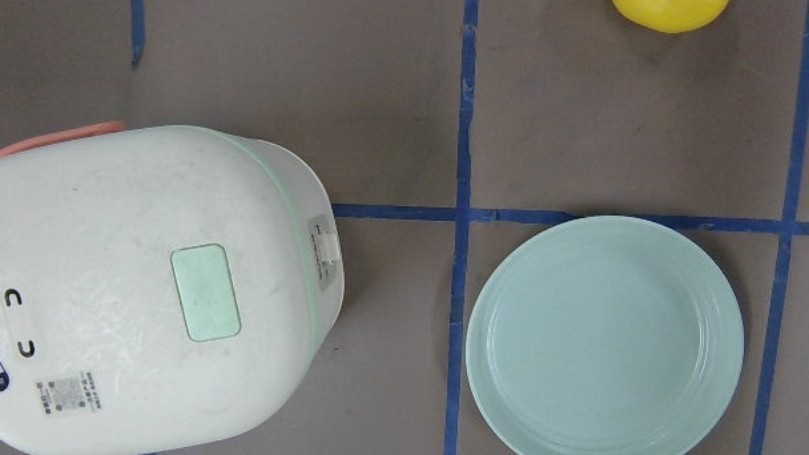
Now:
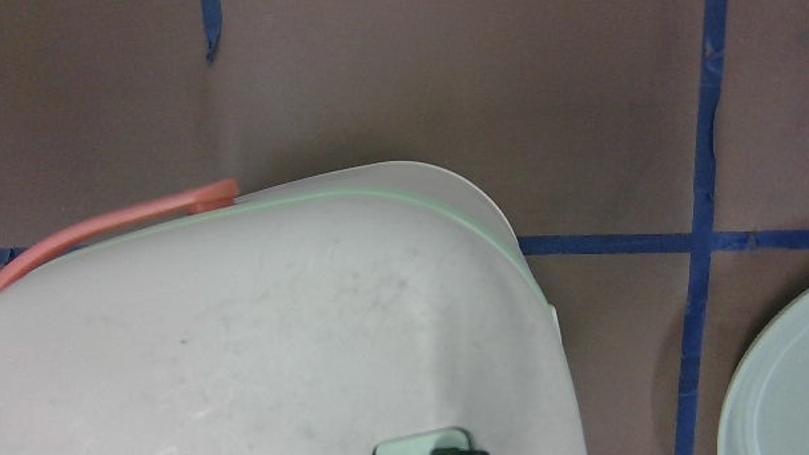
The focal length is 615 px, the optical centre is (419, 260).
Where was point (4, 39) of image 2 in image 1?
out of view
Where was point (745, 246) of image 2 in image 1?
[491, 219]
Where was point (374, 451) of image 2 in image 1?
[171, 254]
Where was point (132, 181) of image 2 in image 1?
hidden
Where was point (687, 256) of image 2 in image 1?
[453, 223]
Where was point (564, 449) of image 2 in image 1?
[278, 264]
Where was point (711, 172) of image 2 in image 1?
[467, 166]
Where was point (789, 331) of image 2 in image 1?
[514, 277]
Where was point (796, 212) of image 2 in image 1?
[523, 197]
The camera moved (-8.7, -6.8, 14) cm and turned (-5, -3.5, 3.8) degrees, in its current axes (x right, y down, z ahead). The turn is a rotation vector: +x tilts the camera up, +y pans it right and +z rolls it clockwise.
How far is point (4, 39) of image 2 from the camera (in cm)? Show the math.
Same point in image 1: out of view, so can't triangulate
Depth by eye: about 32.2 cm
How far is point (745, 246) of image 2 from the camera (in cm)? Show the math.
Same point in image 1: (491, 219)
Lens distortion: small
Corrected for the turn = (491, 219) rotated by (5, 3.5, -3.8) degrees = (526, 158)
Shift in x = 526 - 745 = -219 px
Pixels from centre = 526 - 419 = 107 px
Depth = (focal length * move right - pixels from centre * move ahead) / shift = (615 * (-8.7) - 107 * 14) / (-219) = (-5350.5 - 1498) / (-219) = -6848.5 / (-219) = 31.3 cm
